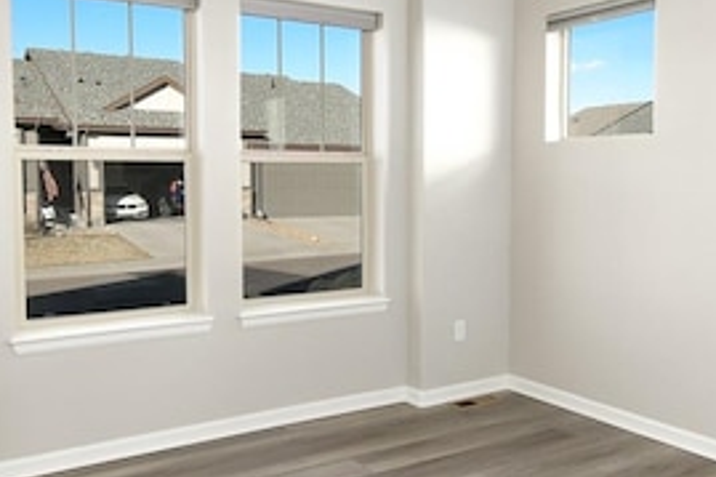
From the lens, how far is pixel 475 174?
463 cm

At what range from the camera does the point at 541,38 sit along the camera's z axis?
452 centimetres

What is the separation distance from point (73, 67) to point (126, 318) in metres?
1.21

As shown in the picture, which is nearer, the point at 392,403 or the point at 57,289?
the point at 57,289

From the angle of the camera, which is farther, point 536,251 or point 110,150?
point 536,251

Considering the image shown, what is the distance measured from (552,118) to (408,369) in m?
1.68

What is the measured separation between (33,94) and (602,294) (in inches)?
119

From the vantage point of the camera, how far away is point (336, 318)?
14.2ft

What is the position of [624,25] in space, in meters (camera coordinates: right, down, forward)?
(1.44, -1.15, 4.19)

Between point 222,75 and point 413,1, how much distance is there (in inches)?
49.2

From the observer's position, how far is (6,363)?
341 centimetres

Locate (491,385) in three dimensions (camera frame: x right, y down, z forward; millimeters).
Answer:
(812, 889, 4772)

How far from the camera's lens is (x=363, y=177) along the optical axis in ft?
14.8

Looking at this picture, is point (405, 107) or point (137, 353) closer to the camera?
point (137, 353)

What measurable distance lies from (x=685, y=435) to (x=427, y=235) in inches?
66.1

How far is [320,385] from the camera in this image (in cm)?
431

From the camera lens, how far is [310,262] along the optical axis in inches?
174

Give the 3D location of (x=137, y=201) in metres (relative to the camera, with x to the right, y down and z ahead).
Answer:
(-1.08, -0.19, 3.83)

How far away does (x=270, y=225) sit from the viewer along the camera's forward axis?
4.26 meters

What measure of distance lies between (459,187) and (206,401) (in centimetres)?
186

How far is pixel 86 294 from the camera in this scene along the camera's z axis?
3752mm
